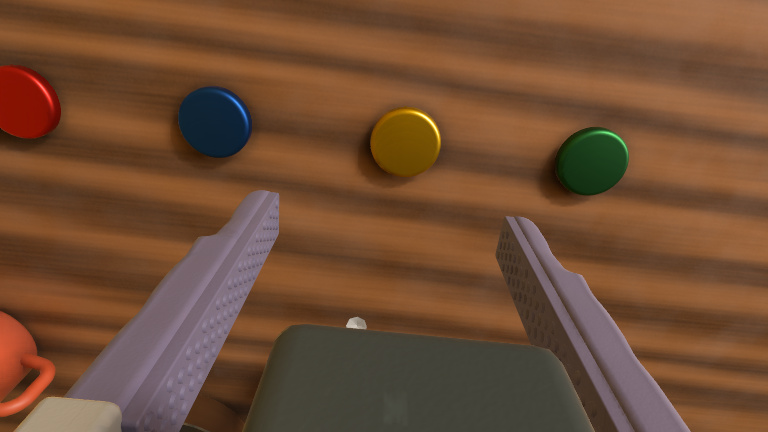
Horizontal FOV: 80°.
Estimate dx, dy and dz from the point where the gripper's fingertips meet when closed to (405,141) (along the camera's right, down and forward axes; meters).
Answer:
(0.013, -0.057, 0.166)

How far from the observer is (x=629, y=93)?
0.33 meters

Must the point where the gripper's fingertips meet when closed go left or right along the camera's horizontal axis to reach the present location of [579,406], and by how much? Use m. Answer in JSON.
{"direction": "right", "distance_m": 0.016}

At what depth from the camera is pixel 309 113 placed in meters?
0.34

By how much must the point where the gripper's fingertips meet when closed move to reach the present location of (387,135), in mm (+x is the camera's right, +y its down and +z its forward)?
(0, -61, 164)

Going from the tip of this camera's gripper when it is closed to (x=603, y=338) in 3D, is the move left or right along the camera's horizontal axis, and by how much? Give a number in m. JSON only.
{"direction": "right", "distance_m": 0.048}

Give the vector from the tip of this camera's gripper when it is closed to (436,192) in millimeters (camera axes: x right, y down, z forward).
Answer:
(39, -22, 192)

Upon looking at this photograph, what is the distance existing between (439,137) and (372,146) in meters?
0.05

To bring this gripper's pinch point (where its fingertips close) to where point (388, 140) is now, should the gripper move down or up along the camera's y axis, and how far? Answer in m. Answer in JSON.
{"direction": "up", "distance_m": 0.058}

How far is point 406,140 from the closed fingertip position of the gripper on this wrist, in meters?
0.18

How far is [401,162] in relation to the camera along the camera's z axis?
13.42 inches

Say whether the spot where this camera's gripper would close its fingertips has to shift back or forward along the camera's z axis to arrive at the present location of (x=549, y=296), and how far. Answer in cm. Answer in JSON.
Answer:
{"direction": "back", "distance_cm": 4.9}

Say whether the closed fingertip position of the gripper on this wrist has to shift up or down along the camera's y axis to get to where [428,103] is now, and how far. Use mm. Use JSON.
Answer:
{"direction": "up", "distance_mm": 84}

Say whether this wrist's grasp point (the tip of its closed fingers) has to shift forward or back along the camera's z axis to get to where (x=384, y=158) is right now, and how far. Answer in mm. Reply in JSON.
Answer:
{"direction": "forward", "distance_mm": 171}

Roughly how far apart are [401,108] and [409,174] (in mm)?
49

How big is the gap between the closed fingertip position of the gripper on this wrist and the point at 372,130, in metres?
0.18

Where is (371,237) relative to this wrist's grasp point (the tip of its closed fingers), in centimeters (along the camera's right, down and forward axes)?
(-1.2, 1.4, 21.0)

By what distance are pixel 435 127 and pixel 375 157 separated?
0.160 ft

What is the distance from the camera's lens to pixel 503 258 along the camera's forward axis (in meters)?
0.16

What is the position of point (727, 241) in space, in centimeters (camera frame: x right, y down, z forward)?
(27.9, 2.1, 37.4)
